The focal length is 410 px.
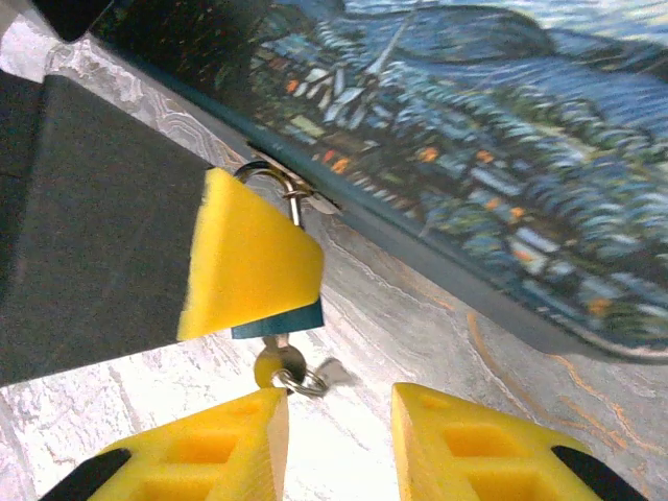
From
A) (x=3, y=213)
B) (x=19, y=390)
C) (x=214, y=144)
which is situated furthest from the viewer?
(x=19, y=390)

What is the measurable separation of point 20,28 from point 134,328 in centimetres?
34.2

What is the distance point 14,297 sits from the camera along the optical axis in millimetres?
65

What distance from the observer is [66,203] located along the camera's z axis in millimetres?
69

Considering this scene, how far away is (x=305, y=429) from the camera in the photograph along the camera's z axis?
0.546ft

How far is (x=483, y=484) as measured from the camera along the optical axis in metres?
0.06

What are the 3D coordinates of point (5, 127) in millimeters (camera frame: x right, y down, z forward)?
(-57, -21, 70)

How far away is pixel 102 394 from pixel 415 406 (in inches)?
7.72

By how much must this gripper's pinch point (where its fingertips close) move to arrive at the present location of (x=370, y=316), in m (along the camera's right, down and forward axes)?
(0.013, -0.009, 0.070)

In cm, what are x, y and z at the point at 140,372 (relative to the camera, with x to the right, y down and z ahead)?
(-9.9, 6.2, 20.4)

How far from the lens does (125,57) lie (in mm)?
101

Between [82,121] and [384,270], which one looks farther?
[384,270]

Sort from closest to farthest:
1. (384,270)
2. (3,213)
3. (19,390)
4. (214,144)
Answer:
(3,213), (384,270), (214,144), (19,390)

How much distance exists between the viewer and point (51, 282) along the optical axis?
0.07 metres

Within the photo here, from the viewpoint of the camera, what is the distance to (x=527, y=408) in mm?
138

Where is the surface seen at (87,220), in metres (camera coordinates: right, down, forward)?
(-0.043, -0.005, 0.070)

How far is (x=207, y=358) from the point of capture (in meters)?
0.19

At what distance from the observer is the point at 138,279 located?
7.2 centimetres

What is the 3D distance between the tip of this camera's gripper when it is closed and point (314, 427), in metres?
0.08

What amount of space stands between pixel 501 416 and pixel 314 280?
0.05 metres

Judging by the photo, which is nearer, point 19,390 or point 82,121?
point 82,121

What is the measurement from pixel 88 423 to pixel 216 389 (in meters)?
0.08

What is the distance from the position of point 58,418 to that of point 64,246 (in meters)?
0.21

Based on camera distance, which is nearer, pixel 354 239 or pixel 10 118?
pixel 10 118

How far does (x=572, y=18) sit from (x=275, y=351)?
0.317 ft

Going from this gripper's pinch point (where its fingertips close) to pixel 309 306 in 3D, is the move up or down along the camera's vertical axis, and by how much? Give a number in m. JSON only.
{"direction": "up", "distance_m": 0.021}

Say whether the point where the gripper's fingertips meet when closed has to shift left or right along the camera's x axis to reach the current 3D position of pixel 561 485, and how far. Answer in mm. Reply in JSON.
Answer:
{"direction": "right", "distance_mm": 29}
